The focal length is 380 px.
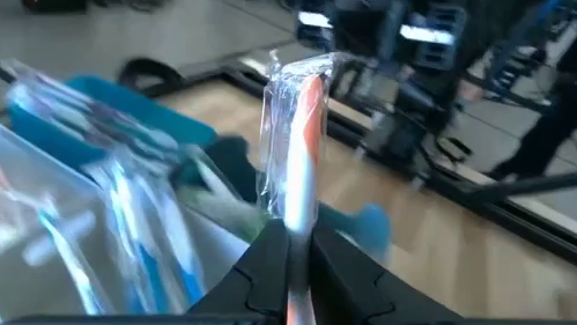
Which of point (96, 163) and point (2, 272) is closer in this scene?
point (2, 272)

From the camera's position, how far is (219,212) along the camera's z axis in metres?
0.318

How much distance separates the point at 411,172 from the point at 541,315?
0.265m

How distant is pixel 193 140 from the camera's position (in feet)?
1.423

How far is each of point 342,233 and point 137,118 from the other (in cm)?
27.2

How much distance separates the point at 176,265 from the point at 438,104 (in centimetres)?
48.3

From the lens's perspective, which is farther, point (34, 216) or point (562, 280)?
point (562, 280)

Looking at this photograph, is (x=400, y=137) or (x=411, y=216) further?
(x=400, y=137)

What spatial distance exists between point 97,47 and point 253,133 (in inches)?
105.42

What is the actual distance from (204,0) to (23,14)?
245.3cm

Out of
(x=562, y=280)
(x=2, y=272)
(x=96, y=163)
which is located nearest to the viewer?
(x=2, y=272)

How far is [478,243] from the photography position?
1.822 feet

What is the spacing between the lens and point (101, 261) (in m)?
0.239

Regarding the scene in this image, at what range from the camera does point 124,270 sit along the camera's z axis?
0.249 m

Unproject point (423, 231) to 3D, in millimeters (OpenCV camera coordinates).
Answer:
(188, 98, 533)

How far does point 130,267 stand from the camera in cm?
25.2

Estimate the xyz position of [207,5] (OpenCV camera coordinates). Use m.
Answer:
(-1.015, -1.956, 4.681)

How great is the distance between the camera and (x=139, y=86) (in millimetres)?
585

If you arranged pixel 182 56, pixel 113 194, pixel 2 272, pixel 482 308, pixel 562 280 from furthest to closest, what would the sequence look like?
1. pixel 182 56
2. pixel 562 280
3. pixel 482 308
4. pixel 113 194
5. pixel 2 272

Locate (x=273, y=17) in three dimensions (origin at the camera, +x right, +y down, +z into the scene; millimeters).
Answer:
(-213, -1950, 5145)

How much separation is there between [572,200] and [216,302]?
2446 mm

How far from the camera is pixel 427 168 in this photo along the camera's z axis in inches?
25.56

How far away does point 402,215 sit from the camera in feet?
1.801
